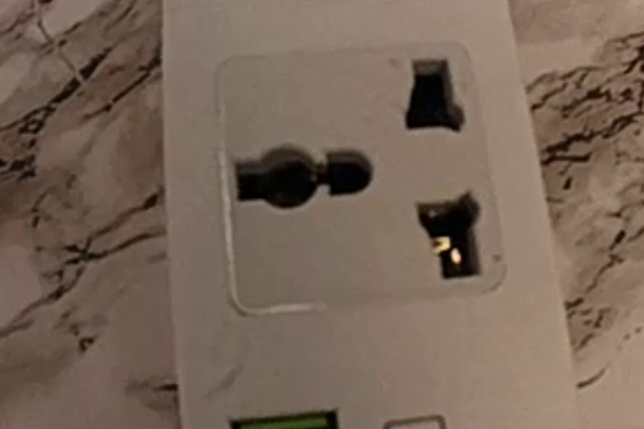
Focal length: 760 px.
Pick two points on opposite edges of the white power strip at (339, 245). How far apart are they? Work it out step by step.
Real size ≈ 4.8 cm
Edges: (172, 269), (546, 216)
Apparent size = √((546 − 172)² + (269 − 216)²) = 378 px
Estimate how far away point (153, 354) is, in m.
0.114
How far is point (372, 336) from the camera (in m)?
0.089
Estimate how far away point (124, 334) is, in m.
0.114
